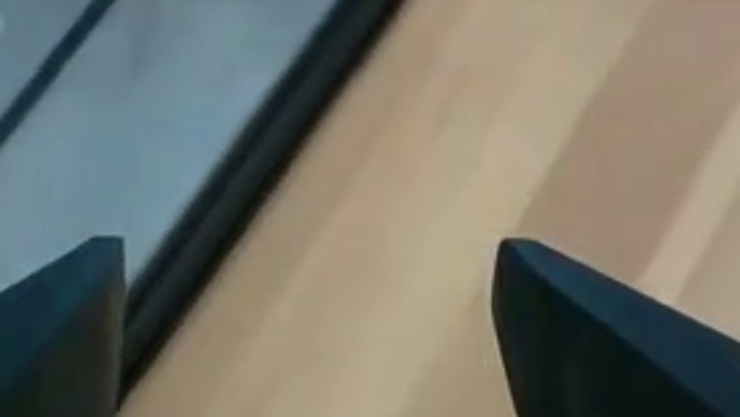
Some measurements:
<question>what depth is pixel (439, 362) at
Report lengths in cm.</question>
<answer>31.9 cm.</answer>
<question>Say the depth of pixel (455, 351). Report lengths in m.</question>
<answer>0.318 m.</answer>
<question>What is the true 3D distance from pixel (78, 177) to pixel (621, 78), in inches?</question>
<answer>58.4 in.</answer>
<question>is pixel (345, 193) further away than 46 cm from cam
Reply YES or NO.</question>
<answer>NO.</answer>
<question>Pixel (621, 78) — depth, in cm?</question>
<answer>35.2 cm.</answer>
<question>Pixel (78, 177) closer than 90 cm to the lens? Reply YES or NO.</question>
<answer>NO.</answer>
